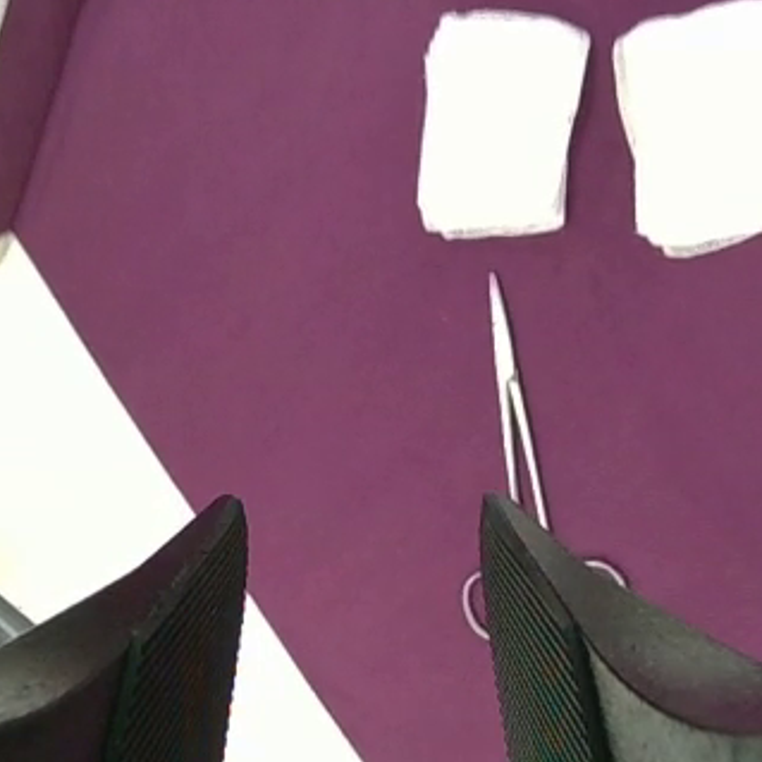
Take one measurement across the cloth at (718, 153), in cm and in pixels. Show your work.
Physical size ≈ 7.1 cm
Edges: (698, 10), (731, 244)
Size in the image = √((731 − 698)² + (244 − 10)²) = 236 px
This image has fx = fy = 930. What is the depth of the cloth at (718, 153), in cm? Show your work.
Distance from the camera = focal length × physical size ÷ size in the image = 930 × 7.1 ÷ 236 = 28.0 cm
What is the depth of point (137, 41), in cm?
36.8
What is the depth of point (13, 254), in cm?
39.7
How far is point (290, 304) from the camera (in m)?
0.35
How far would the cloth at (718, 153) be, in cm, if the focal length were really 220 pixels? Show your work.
Distance from the camera = focal length × physical size ÷ size in the image = 220 × 7.1 ÷ 236 = 6.6 cm
